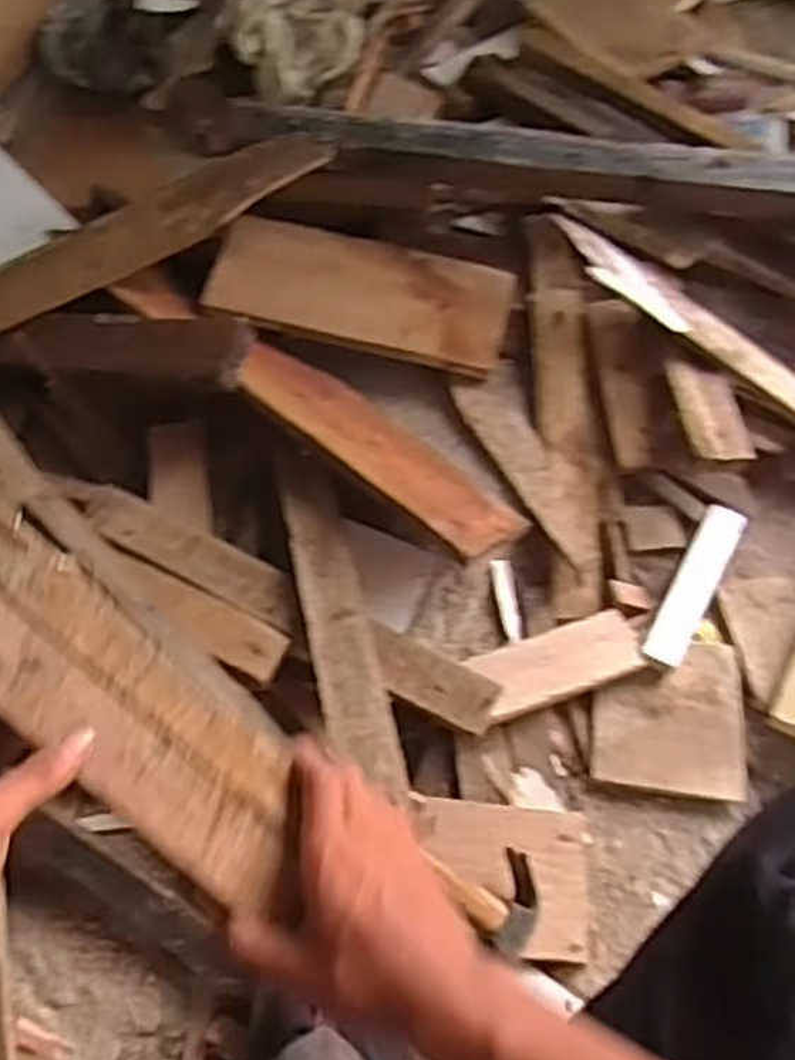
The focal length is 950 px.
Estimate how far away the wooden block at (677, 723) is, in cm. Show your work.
Edge pixels: (697, 641), (697, 801)
Real size ≈ 13.3 cm
Size in the image = 801 - 641 = 160 px
Distance = focal length * real size / size in the image = 950 * 13.3 / 160 = 79.0 cm
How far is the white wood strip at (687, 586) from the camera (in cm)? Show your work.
Edge pixels: (731, 509), (656, 666)
Real size ≈ 15.4 cm
Size in the image = sqrt((731 - 656)^2 + (666 - 509)^2) = 174 px
Distance = focal length * real size / size in the image = 950 * 15.4 / 174 = 84.1 cm
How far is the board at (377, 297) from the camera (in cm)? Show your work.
Edge pixels: (216, 257), (506, 329)
Real size ≈ 29.8 cm
Size in the image = sqrt((506 - 216)^2 + (329 - 257)^2) = 299 px
Distance = focal length * real size / size in the image = 950 * 29.8 / 299 = 94.7 cm
